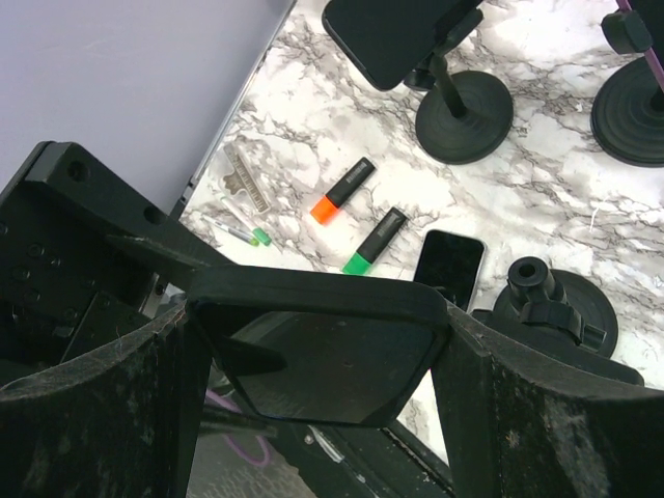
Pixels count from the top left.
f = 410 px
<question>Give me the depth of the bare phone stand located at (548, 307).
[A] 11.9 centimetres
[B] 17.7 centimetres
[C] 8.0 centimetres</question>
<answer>B</answer>
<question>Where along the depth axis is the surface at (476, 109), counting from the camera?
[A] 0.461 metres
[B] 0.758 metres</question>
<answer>A</answer>
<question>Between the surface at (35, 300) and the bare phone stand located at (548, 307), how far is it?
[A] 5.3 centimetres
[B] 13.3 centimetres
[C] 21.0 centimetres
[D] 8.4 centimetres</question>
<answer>C</answer>
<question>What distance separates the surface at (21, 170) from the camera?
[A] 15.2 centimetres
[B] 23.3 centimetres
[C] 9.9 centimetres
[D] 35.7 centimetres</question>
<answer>A</answer>
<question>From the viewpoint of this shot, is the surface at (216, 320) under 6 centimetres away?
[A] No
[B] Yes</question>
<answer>A</answer>
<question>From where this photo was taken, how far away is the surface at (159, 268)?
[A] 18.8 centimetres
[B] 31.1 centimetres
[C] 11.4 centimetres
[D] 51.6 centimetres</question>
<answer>A</answer>
